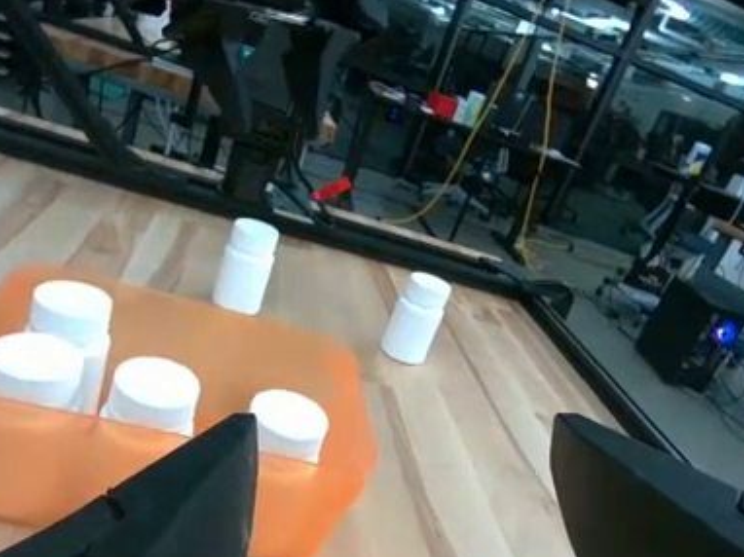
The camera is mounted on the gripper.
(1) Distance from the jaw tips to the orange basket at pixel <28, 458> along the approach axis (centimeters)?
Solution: Around 11.6 cm forward.
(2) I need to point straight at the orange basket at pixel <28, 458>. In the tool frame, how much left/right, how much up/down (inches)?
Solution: Move the gripper 5.4 in left and 2.8 in down.
